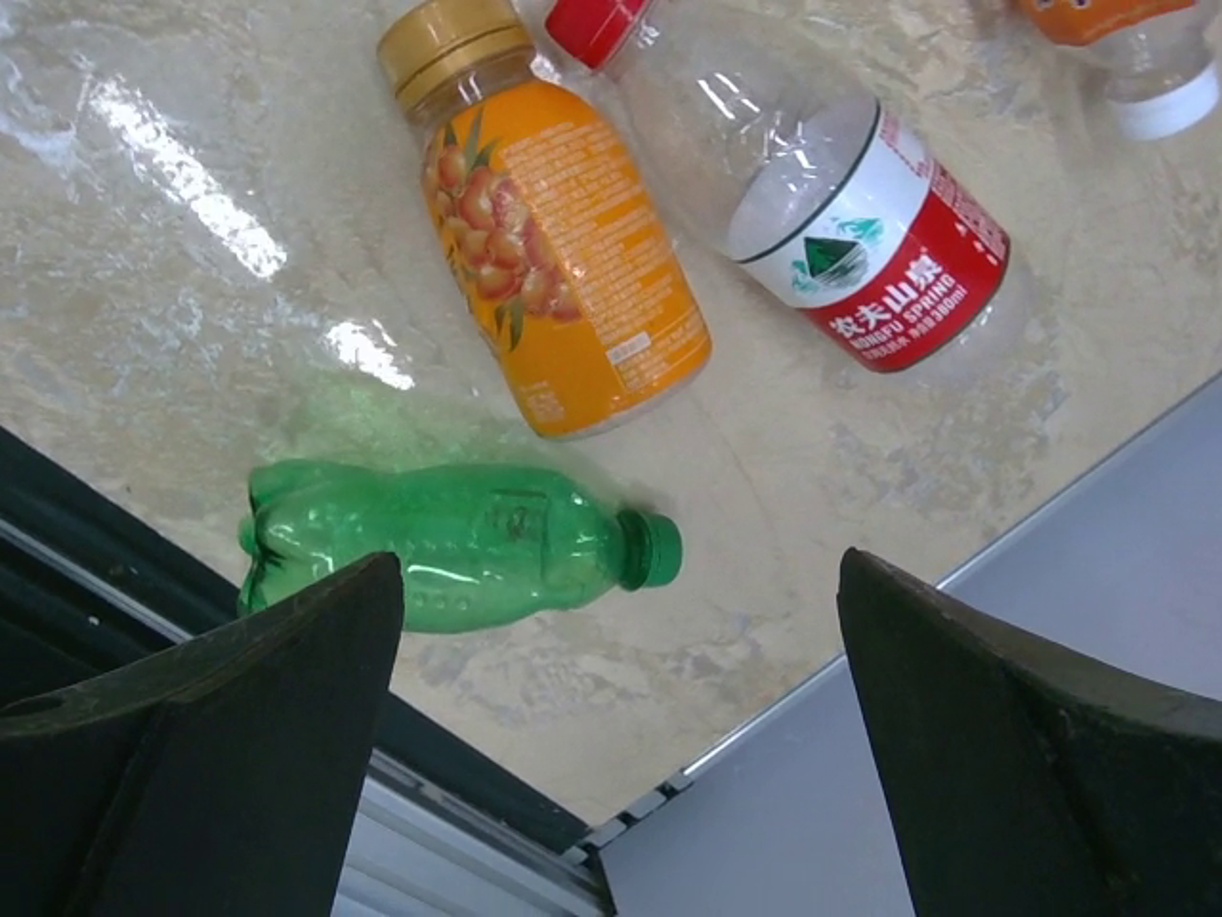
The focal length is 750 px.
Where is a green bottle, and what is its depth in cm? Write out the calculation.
Position in the image: (440, 547)
Opposite edges: (457, 632), (462, 464)
Apparent size = √((462 - 457)² + (632 - 464)²) = 168 px
Actual size ≈ 5.7 cm
Depth = focal length · actual size / apparent size = 750 · 5.7 / 168 = 25.4 cm
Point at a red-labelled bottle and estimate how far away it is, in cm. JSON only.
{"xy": [852, 211], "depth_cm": 21.4}
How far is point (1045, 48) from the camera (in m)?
0.274
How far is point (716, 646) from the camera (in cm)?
37.2
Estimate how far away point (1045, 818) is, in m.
0.073
